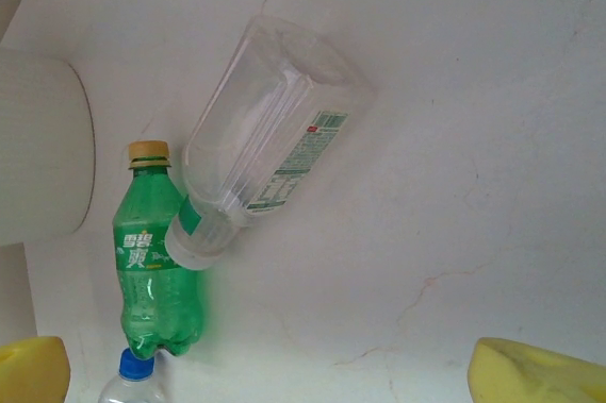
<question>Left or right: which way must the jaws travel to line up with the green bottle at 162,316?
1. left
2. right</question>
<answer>1. left</answer>
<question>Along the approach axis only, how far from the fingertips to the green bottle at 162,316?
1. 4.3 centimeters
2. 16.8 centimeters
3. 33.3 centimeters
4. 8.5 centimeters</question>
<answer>2. 16.8 centimeters</answer>
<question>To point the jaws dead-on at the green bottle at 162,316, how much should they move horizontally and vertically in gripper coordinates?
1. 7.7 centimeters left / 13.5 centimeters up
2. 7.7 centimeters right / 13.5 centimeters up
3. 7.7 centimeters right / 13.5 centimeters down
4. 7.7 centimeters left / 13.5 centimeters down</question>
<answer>4. 7.7 centimeters left / 13.5 centimeters down</answer>
